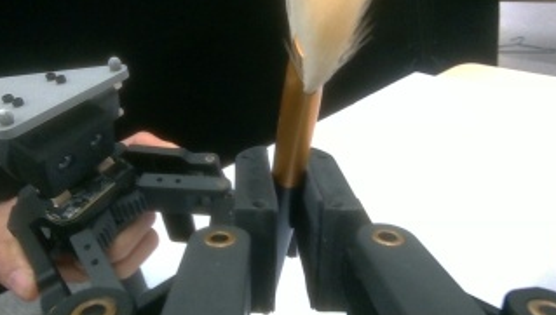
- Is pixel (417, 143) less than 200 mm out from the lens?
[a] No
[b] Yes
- [a] No
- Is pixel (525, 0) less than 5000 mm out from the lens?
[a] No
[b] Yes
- [b] Yes
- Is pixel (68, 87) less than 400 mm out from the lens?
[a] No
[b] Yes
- [b] Yes
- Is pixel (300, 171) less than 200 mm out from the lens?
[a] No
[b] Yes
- [b] Yes
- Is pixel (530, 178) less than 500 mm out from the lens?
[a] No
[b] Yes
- [b] Yes
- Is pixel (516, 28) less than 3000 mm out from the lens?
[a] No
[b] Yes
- [b] Yes
